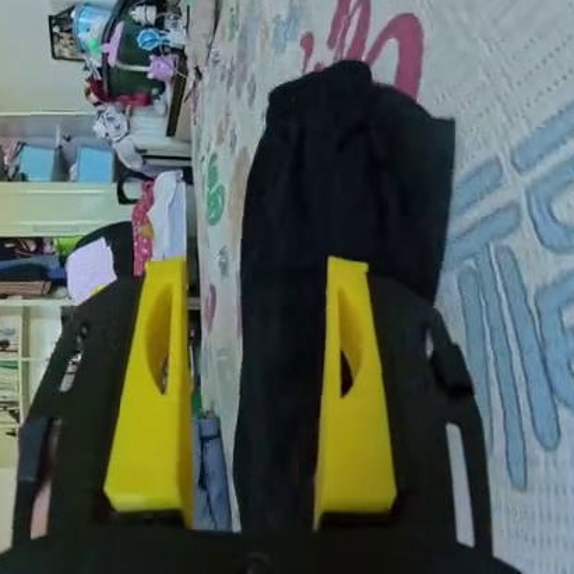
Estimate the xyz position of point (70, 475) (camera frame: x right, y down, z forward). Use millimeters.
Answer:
(-39, 35, 60)

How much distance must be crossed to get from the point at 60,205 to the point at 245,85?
1.867m

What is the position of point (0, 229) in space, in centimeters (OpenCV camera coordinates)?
(-158.1, -30.5, 179.8)

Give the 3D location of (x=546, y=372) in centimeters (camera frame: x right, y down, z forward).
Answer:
(9.5, 3.2, 12.5)

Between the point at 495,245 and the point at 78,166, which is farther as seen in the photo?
the point at 78,166

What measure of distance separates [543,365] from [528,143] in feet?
0.272

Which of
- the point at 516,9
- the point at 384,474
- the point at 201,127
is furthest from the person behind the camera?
the point at 201,127

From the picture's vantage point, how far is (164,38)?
1.098 meters

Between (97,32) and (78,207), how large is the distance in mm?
1096

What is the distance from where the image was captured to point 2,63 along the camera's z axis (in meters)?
1.430

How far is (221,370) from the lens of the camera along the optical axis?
659 millimetres

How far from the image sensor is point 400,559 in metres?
0.048

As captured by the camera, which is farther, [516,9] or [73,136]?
[73,136]

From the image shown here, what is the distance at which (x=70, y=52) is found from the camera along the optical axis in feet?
4.629

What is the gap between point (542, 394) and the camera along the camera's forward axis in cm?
12.6

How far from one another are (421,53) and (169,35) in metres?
1.168

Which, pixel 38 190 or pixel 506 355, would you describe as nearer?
pixel 506 355

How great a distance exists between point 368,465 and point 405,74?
20.0 centimetres

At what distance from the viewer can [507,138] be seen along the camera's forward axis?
0.452ft

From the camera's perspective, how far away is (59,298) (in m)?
1.896

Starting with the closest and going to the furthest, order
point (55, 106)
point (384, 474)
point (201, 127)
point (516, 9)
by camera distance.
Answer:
point (384, 474), point (516, 9), point (201, 127), point (55, 106)

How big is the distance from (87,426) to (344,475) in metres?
0.050

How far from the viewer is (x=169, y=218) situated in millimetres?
1216
